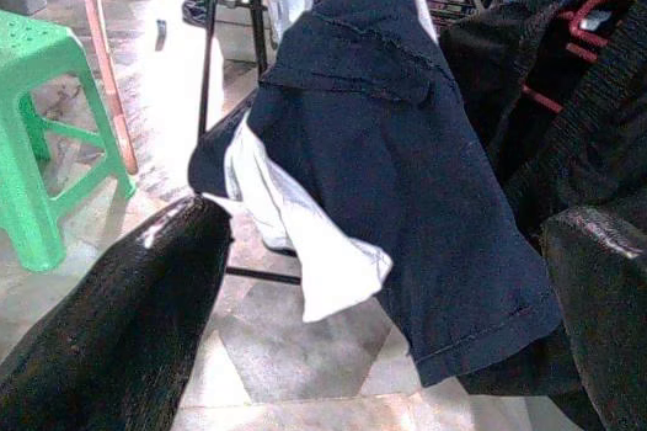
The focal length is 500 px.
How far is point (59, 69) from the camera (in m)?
0.92
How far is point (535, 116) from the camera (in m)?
0.42
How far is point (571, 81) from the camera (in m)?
0.40
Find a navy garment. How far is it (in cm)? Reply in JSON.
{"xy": [359, 113], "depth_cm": 32.1}
